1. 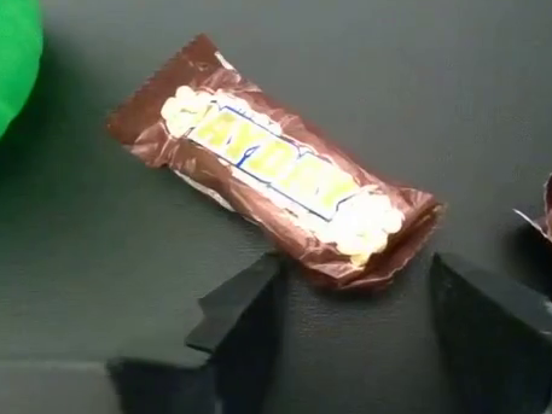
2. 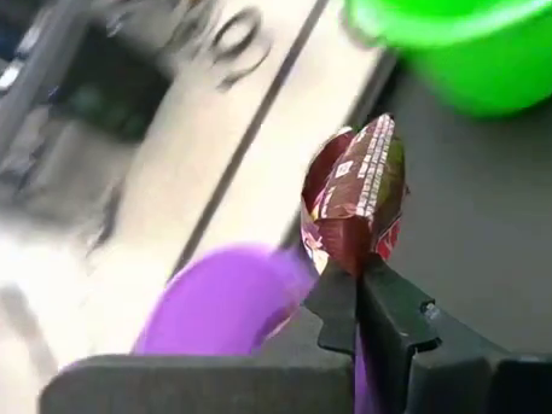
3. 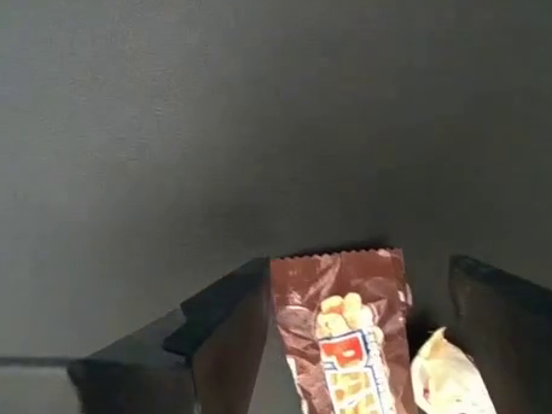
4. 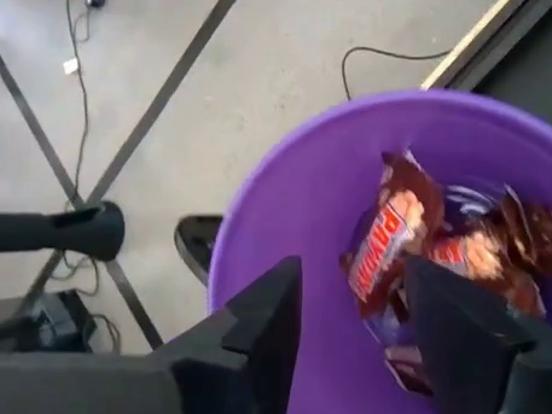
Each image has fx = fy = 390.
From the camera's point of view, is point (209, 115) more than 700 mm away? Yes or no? yes
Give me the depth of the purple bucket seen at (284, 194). 150 mm
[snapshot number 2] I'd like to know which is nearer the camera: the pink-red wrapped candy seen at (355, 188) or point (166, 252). the pink-red wrapped candy seen at (355, 188)
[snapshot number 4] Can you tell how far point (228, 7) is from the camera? 1454 mm
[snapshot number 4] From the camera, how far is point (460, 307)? 73 mm
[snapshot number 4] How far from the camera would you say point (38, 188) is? 2150 mm
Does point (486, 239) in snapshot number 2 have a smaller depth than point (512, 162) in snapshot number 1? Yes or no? no
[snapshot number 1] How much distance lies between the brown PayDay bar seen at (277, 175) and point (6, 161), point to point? 82 mm
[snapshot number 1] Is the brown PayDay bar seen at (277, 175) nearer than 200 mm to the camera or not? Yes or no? yes
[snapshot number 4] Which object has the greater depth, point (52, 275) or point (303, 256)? point (52, 275)
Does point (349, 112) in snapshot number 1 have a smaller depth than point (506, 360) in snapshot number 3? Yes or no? no
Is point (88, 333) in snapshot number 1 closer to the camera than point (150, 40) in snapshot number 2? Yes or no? yes
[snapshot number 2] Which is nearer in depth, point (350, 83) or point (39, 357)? point (350, 83)
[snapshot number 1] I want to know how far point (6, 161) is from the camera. 119 mm
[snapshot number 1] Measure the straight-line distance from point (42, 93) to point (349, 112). 91 mm
